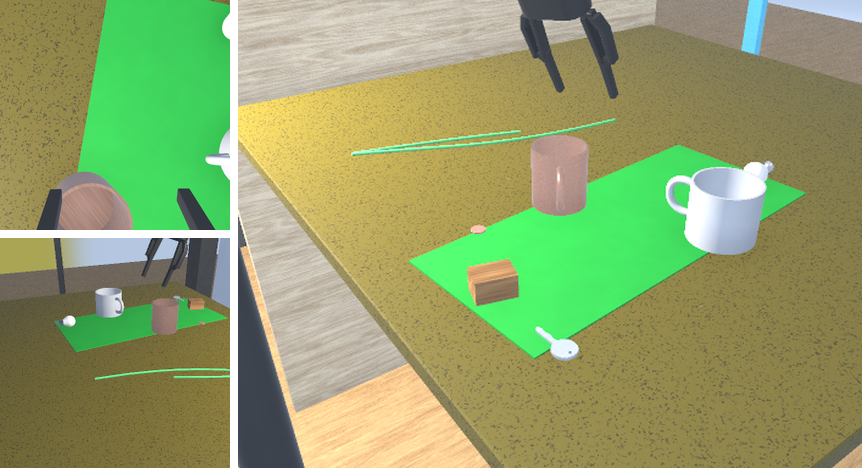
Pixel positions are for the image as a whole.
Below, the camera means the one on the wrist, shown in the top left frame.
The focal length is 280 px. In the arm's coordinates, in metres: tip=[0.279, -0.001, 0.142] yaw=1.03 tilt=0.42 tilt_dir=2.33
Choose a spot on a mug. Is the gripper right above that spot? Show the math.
Mug: at (92, 216)
Going straight down, the gripper lands at: (94, 169)
Gap right in the picture: about -0.004 m
Gap up in the picture: about -0.054 m
Picture right, in the arm's axes = (cos(yaw), sin(yaw)) = (cos(1.03), sin(1.03)) = (0.515, 0.857)
Picture up, in the arm's axes = (-sin(yaw), cos(yaw)) = (-0.857, 0.515)
Move = gap right * picture right + gap up * picture up = -0.004 * (0.515, 0.857) + (-0.054) * (-0.857, 0.515) = (0.044, -0.031) m
Goal = tip + move = (0.279, -0.001) + (0.044, -0.031) = (0.323, -0.032) m
Distance to move = sqrt(0.044^2 + (-0.031)^2) = 0.054 m
Lined up (within 0.02 m)? 0.054 >= 0.02, so no
